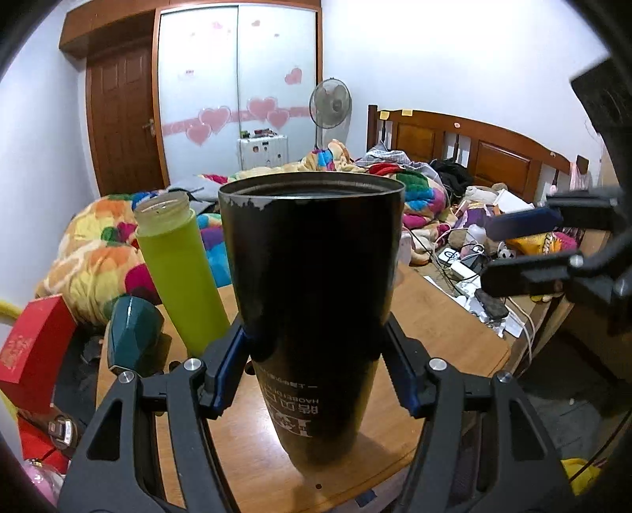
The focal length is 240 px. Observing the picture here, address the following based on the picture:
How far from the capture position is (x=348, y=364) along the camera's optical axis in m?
0.08

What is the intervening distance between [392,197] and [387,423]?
8.45 inches

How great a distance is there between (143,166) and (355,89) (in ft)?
7.32

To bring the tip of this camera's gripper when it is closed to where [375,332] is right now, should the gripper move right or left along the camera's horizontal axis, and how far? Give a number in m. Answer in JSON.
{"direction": "right", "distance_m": 0.022}

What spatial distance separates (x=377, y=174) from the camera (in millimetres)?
831

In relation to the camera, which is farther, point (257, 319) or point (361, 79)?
point (361, 79)

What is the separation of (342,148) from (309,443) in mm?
1095

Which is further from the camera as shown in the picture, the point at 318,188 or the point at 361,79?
the point at 361,79

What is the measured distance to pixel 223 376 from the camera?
0.227 feet

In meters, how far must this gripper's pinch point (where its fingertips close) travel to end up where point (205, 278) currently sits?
0.14

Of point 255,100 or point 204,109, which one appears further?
point 255,100

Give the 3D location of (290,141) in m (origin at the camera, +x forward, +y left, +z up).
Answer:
(2.126, 0.246, 1.076)

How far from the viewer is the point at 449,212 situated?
87.0cm

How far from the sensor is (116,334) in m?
0.19

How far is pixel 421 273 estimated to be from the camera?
688 millimetres

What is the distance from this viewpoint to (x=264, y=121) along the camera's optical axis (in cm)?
193.1

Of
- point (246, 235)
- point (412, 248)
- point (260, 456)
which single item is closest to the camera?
point (246, 235)

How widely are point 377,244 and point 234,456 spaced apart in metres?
0.22

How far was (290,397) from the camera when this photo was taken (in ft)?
0.29

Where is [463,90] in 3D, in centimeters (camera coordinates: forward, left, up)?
(89.6, -78.8, 88.0)

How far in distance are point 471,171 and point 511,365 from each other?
105.5 centimetres

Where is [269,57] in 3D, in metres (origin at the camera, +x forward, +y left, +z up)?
(1.611, 0.413, 1.779)

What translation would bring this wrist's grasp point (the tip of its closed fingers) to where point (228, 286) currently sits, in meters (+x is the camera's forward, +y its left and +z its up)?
(0.236, 0.138, -0.015)

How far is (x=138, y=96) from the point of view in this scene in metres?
1.57

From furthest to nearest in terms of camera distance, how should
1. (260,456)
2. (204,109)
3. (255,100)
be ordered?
(255,100) → (204,109) → (260,456)

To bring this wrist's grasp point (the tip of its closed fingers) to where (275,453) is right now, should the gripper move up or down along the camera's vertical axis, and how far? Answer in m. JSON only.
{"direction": "down", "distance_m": 0.140}

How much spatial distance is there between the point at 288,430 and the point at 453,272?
2.311ft
